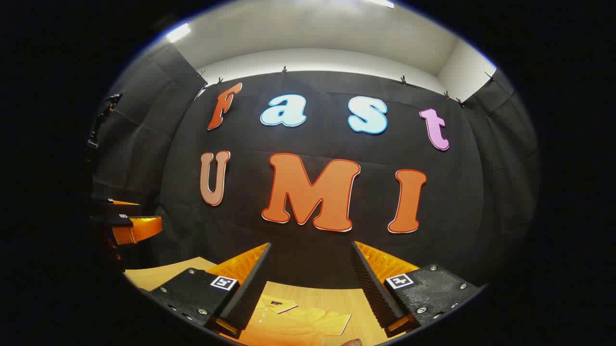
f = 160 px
nearer the camera, the spot at pixel (294, 243) or the spot at pixel (230, 92) - the spot at pixel (294, 243)
line length the spot at pixel (230, 92) to the spot at pixel (289, 150) - 62.3 cm
true distance the spot at pixel (358, 119) to the spot at pixel (176, 168) - 94.8 cm
distance the spot at pixel (296, 153) to the spot at pixel (294, 243) - 40.1 cm
